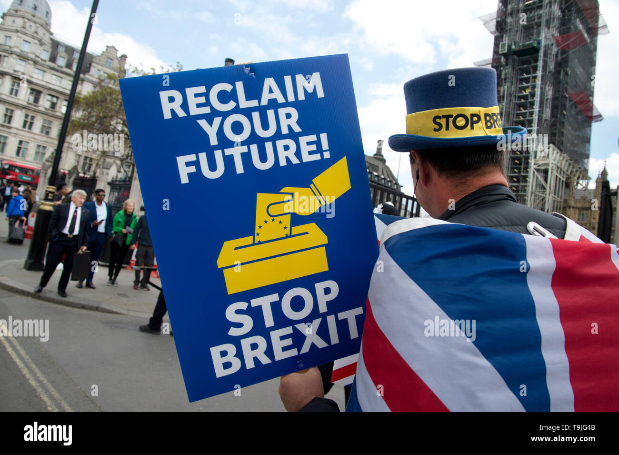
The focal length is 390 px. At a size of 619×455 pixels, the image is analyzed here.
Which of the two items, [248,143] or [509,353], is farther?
[248,143]

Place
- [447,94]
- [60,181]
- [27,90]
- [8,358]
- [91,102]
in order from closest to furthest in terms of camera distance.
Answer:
1. [447,94]
2. [8,358]
3. [91,102]
4. [60,181]
5. [27,90]

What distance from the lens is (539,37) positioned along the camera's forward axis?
1767 inches

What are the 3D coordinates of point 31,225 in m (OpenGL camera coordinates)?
(-10.46, 0.07, -14.64)

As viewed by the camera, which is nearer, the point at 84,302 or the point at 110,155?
the point at 84,302

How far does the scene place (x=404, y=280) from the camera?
914 millimetres

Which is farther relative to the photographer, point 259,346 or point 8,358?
point 8,358

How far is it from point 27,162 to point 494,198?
6111 centimetres

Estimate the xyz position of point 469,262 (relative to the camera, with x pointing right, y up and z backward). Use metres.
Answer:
(0.37, -0.08, -0.90)

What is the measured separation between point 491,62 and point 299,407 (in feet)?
187

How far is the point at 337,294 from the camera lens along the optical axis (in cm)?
133

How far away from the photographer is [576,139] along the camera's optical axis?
54062 mm

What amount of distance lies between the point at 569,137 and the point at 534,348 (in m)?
61.3

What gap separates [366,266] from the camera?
137 cm

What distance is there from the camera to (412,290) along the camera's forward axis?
2.96 ft

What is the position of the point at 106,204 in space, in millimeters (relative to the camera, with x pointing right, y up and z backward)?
(-4422, 508, -8469)

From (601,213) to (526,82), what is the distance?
4652 centimetres

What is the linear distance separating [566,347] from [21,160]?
61.5 metres

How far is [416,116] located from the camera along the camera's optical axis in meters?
1.25

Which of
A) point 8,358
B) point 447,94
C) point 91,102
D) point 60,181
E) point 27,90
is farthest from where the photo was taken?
point 27,90

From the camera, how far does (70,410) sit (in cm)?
324

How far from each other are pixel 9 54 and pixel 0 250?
5152 centimetres

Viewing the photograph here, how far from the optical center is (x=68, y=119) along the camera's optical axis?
30.5 ft
